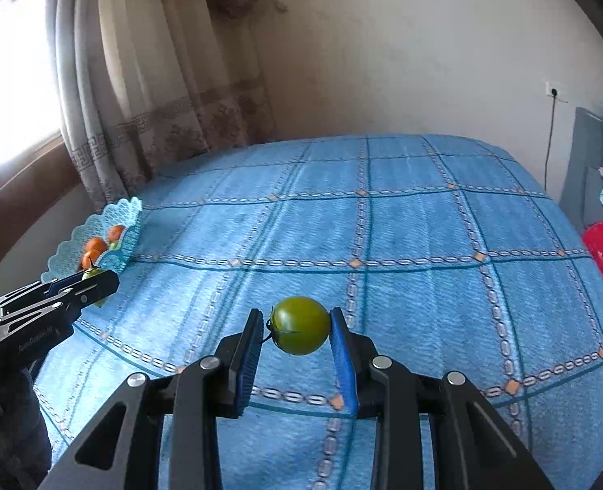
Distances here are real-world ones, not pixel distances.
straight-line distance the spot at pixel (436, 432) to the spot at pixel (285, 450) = 10.9 centimeters
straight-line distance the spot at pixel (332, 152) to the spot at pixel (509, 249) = 35.8 centimeters
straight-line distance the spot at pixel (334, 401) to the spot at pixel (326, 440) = 2.8 centimeters
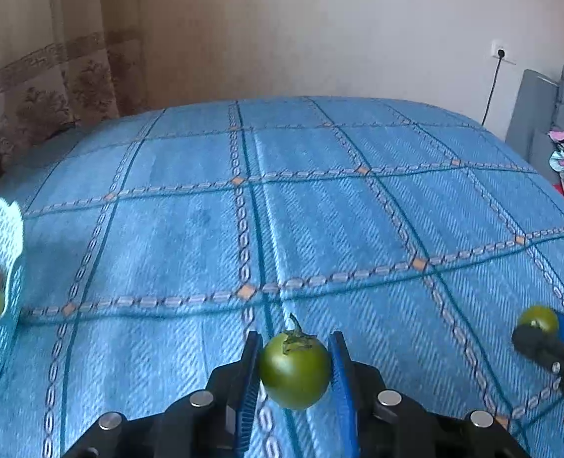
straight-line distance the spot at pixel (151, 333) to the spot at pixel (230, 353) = 5.0 centimeters
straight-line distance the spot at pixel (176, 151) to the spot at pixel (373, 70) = 100.5 centimeters
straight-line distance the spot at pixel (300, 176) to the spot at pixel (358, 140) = 11.6 centimeters
